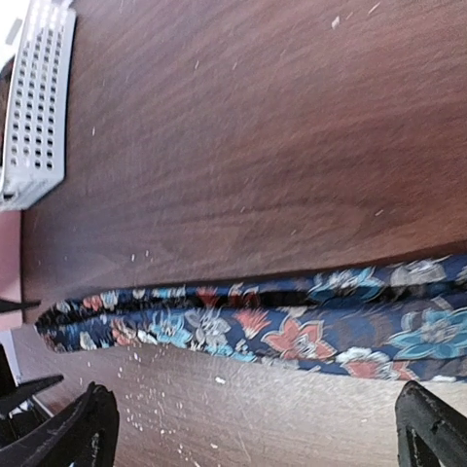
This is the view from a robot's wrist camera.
1. By how much, and which way, is the basket at pixel (x=26, y=107) off to the side of the gripper? Report lengths in inches.
left by 10.6
2. how far ahead of the gripper tips is the basket at pixel (x=26, y=107) along its axis
Report lengths in inches. Leave out the unit.
11.1
